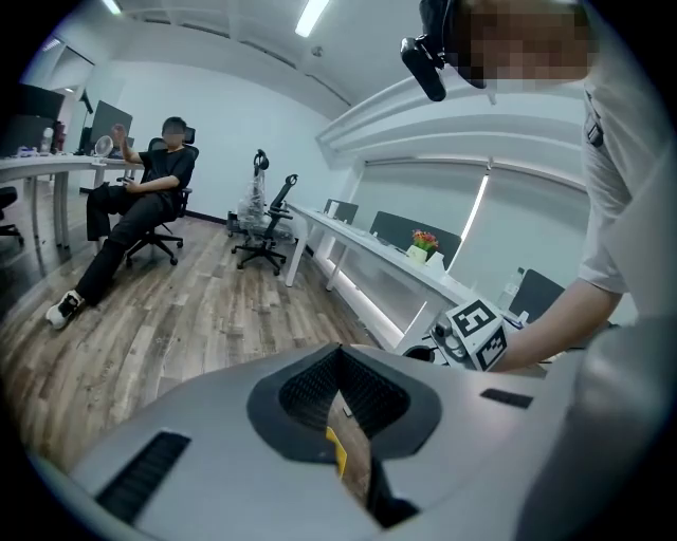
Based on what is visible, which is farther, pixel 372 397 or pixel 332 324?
pixel 332 324

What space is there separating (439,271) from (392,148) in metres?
1.645

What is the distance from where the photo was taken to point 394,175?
174.8cm

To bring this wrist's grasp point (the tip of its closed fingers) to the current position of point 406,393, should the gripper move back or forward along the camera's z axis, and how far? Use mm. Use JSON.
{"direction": "back", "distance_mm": 61}

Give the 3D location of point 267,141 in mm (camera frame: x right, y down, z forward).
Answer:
(-1173, -2062, 2096)

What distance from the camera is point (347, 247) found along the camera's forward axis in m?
1.822

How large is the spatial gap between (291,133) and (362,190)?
5.337 feet

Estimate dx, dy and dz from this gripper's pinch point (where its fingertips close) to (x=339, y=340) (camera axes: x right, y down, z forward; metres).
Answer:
(-0.006, 0.499, 1.009)

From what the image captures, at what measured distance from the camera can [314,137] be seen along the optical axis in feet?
7.849

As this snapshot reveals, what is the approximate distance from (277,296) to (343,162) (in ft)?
7.855

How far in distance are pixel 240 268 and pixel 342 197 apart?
1.741 metres

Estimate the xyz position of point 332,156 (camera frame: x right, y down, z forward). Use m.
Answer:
(-0.114, -2.075, 2.677)

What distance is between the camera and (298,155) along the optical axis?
241.9 centimetres

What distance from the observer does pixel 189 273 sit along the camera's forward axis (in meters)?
1.022

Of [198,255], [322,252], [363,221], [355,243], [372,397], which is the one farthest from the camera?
[322,252]

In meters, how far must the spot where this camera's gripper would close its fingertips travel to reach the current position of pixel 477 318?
0.194

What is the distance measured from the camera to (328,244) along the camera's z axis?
2638mm

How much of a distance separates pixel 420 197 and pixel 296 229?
2.200m

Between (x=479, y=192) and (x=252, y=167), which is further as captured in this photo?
(x=252, y=167)

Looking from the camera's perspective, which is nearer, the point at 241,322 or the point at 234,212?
the point at 241,322

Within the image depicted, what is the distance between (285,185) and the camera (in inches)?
87.18

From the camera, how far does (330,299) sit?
165.8 cm

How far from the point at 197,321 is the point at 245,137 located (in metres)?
2.758

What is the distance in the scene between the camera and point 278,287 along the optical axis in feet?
4.736

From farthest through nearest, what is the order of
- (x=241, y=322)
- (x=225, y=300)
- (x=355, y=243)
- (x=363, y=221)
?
(x=363, y=221), (x=225, y=300), (x=241, y=322), (x=355, y=243)

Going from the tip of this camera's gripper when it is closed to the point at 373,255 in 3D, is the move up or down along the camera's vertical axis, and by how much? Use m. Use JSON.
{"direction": "up", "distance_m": 0.099}

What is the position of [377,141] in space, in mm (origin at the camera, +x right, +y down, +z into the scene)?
(511, -1674, 1780)
